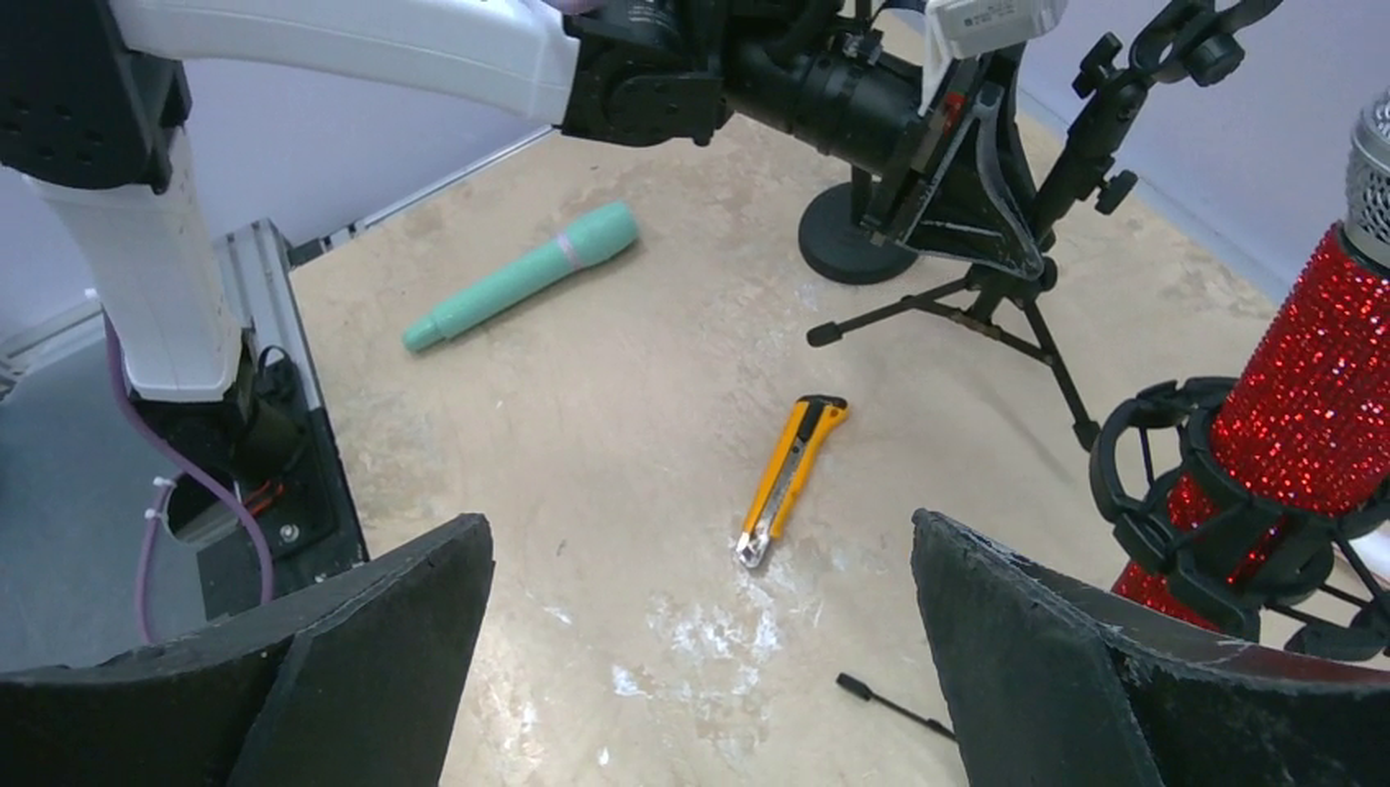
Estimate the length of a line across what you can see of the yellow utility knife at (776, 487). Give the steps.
Physical span ≈ 14.0 cm
Endpoints: (737, 559), (828, 396)
Span in the image = √((828 − 737)² + (559 − 396)²) = 187 px
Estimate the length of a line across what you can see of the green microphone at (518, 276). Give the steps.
Physical span ≈ 22.8 cm
Endpoints: (406, 333), (633, 219)
Span in the image = √((633 − 406)² + (333 − 219)²) = 254 px
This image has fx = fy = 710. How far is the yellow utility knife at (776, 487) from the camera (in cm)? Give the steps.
Distance from the camera = focal length × physical span ÷ span in the image = 710 × 14.0 ÷ 187 = 53.2 cm
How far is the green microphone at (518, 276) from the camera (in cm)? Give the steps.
Distance from the camera = focal length × physical span ÷ span in the image = 710 × 22.8 ÷ 254 = 63.7 cm
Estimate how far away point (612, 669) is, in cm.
48.9
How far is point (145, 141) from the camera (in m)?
0.31
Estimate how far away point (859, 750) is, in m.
0.44
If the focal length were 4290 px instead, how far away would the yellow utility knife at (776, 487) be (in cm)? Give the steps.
Distance from the camera = focal length × physical span ÷ span in the image = 4290 × 14.0 ÷ 187 = 321.2 cm
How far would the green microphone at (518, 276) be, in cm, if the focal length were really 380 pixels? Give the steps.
Distance from the camera = focal length × physical span ÷ span in the image = 380 × 22.8 ÷ 254 = 34.1 cm
